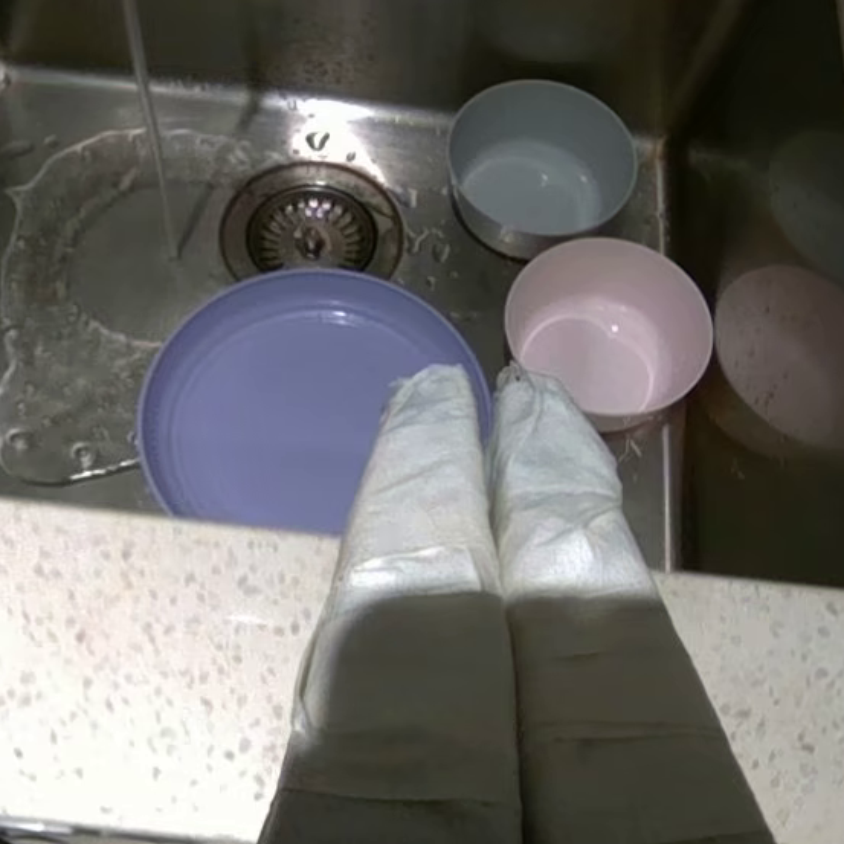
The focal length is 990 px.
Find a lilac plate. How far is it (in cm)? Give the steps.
Position in the image: (280, 394)
Edges: (156, 496), (434, 308)
Size in the image = sqrt((434 - 156)^2 + (496 - 308)^2) = 336 px
Actual size: about 19.5 cm
Distance from the camera = focal length * actual size / size in the image = 990 * 19.5 / 336 = 57.5 cm
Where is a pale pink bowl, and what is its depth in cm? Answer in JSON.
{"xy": [609, 331], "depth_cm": 60.4}
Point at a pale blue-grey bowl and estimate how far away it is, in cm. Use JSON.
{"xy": [542, 167], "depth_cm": 65.3}
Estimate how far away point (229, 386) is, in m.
0.581
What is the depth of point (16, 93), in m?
0.669
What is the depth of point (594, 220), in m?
0.636
